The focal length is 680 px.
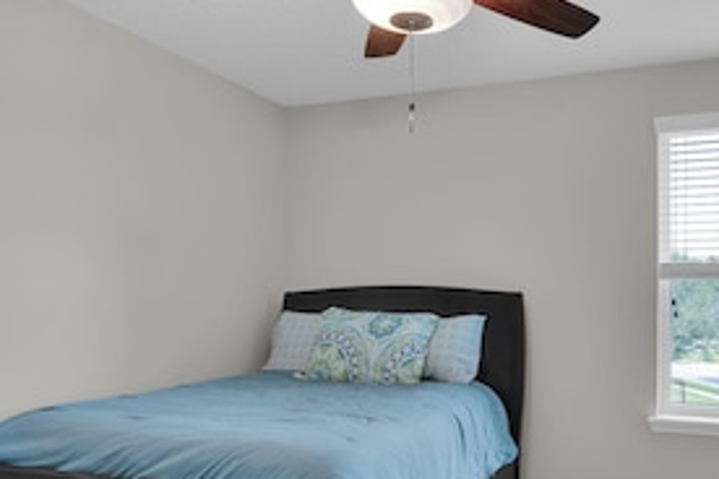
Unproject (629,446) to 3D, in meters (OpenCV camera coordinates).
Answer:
(1.38, 1.06, 3.27)

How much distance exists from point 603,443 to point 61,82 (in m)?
3.00

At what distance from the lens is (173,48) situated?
137 inches

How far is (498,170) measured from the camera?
371cm

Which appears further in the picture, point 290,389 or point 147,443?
point 290,389

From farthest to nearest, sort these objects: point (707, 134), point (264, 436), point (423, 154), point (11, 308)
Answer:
1. point (423, 154)
2. point (707, 134)
3. point (11, 308)
4. point (264, 436)

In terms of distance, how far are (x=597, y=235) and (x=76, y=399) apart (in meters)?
2.57

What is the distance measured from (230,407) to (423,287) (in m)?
1.53

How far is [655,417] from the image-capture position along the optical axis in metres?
3.20

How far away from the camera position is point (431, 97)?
12.9ft

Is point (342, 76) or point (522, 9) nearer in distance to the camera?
point (522, 9)

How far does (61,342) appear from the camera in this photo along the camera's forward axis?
9.55 ft

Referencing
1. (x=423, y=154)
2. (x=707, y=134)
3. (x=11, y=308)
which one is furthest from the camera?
(x=423, y=154)

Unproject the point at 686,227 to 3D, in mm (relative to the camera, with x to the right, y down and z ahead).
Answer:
(1656, -54, 3290)

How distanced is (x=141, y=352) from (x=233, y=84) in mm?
1572

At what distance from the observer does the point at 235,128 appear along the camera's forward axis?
396cm

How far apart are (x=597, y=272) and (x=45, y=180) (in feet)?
8.42

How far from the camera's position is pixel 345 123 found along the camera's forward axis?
4.20 meters

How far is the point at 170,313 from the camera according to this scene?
11.4 ft

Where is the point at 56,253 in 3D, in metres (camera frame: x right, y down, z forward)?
(-1.21, 0.07, 2.91)

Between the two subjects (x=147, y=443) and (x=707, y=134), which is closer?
(x=147, y=443)

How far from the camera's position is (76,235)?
300 centimetres

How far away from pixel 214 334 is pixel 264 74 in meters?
1.41
